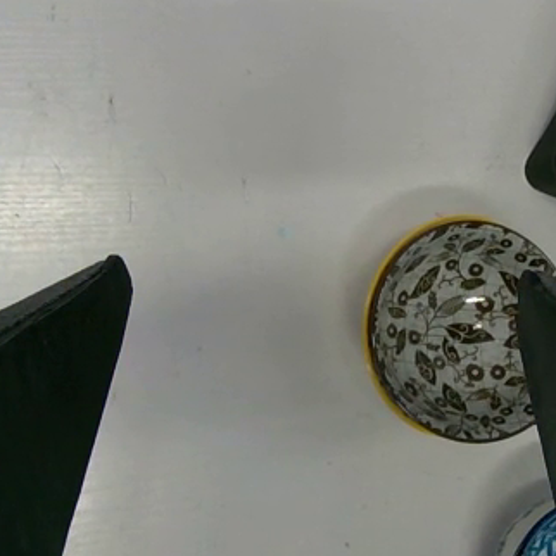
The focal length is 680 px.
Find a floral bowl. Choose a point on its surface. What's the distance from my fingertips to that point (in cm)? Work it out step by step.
Where the fingertips would meet: at (321, 281), depth ≈ 14.9 cm
Floral bowl: at (444, 361), depth ≈ 40.1 cm
Ahead = object depth − fingertip depth = 40.1 − 14.9 = 25.2 cm
Right of the fingertips ≈ 6.3 cm
Down from the fingertips ≈ 7.7 cm
Distance = √(ahead² + right² + down²) = √(25.2² + 6.3² + 7.7²) = 27.1 cm
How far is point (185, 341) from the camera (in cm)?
37.9
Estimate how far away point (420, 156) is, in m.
0.43
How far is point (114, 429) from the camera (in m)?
0.36
